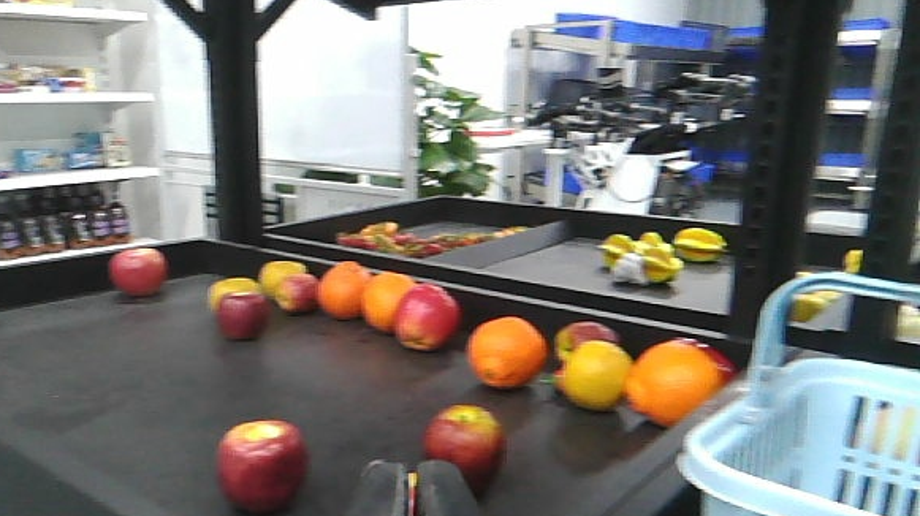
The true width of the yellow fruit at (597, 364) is 7 centimeters.
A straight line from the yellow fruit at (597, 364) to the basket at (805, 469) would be 28 centimeters long.
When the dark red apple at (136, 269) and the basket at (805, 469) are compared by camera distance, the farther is the dark red apple.
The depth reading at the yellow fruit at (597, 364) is 90 centimeters.
